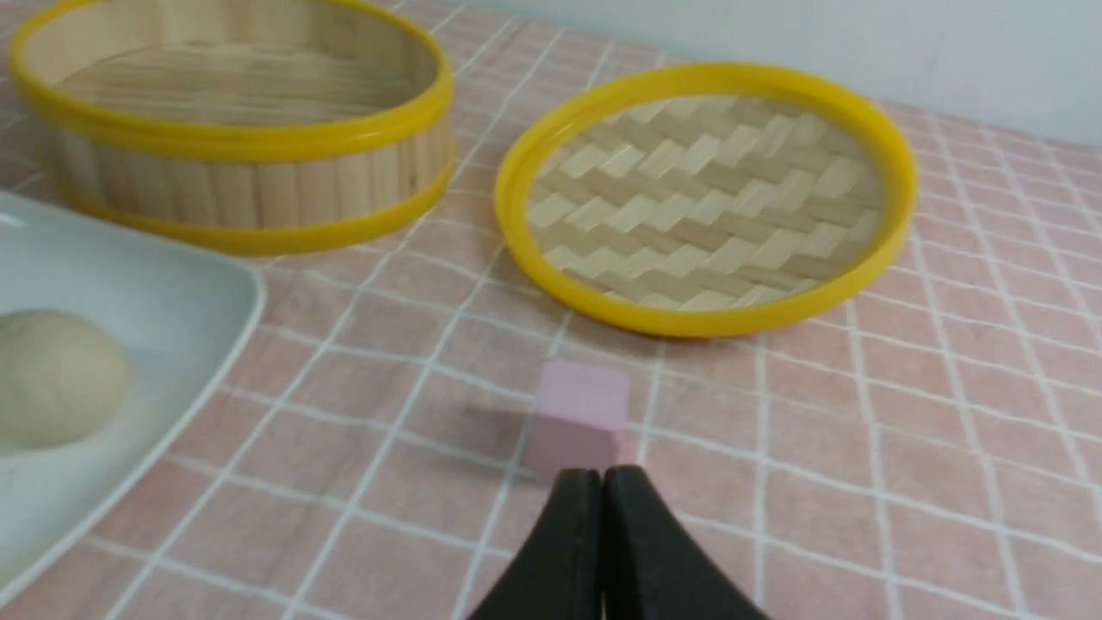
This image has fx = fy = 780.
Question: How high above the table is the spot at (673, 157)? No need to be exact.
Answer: 3 cm.

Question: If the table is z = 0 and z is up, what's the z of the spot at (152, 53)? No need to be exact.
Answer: 3 cm.

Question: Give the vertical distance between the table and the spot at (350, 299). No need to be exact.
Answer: 0 cm.

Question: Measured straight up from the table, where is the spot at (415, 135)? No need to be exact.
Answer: 5 cm.

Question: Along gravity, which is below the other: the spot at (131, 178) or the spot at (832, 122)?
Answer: The spot at (131, 178).

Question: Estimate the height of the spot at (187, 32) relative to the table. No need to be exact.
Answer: 4 cm.

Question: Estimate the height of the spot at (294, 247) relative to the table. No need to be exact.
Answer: 0 cm.

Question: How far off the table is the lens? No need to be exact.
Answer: 23 cm.

